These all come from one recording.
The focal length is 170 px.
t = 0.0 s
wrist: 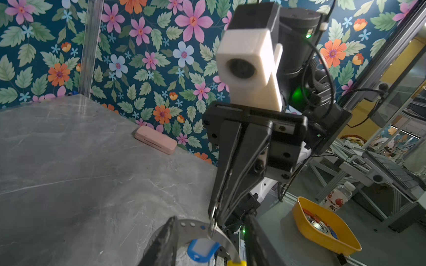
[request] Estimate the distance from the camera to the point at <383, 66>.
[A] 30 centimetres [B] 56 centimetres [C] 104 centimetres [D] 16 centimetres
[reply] B
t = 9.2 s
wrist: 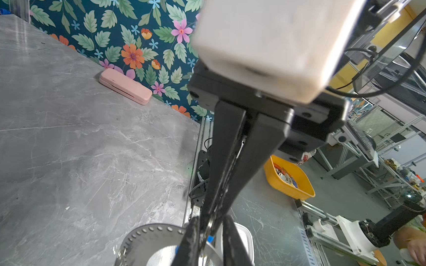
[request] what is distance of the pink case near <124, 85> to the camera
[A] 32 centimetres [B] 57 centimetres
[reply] B
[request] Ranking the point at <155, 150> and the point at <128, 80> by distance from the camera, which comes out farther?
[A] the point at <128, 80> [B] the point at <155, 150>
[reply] A
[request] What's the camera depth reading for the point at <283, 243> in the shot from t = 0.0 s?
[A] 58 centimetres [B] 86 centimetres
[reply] A
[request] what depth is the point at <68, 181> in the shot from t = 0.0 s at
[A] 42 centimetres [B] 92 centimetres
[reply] A
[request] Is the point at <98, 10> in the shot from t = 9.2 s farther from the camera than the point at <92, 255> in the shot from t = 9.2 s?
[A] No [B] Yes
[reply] B
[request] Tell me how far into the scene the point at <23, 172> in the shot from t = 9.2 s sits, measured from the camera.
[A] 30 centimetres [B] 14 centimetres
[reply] A
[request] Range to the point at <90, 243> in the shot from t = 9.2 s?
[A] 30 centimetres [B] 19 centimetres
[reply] A
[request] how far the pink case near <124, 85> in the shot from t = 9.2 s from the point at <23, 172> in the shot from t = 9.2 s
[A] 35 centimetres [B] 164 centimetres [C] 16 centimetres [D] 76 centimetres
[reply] A
